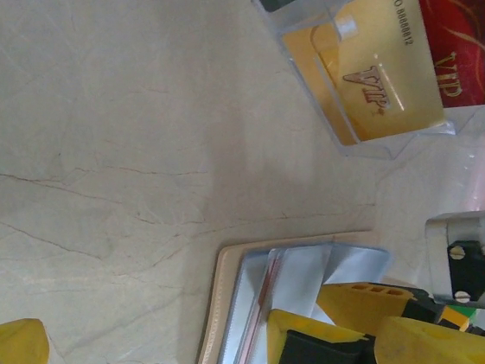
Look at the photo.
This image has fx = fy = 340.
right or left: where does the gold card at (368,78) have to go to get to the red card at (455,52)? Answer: right
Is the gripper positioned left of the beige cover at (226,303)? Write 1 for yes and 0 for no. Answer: 1
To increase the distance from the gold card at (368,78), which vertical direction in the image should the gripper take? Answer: down
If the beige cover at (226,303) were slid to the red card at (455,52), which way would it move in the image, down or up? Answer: up
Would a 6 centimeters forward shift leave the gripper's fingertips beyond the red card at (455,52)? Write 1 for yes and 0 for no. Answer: 0
